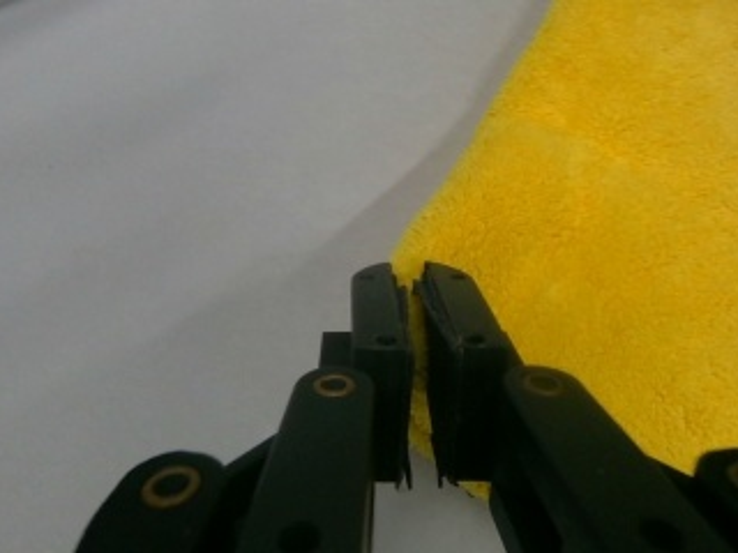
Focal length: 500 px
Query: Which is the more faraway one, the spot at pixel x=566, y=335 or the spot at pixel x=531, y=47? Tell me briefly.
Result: The spot at pixel x=531, y=47.
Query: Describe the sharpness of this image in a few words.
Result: Slightly soft and grainy
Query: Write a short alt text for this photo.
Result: Black gripper jaws at the edge of a fluffy yellow cloth.
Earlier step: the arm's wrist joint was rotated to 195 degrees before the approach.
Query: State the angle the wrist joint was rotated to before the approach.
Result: The wrist joint was rotated to 195 degrees.
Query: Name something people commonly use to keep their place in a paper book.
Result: A bookmark
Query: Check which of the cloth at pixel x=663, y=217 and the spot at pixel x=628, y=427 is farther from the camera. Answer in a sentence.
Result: The cloth at pixel x=663, y=217 is more distant.
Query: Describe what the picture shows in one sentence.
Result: A black two-fingered gripper is positioned at the edge of a fuzzy yellow cloth lying on a pale, slightly wrinkled surface.
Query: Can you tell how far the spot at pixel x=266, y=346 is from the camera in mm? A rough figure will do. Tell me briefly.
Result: 130 millimetres.
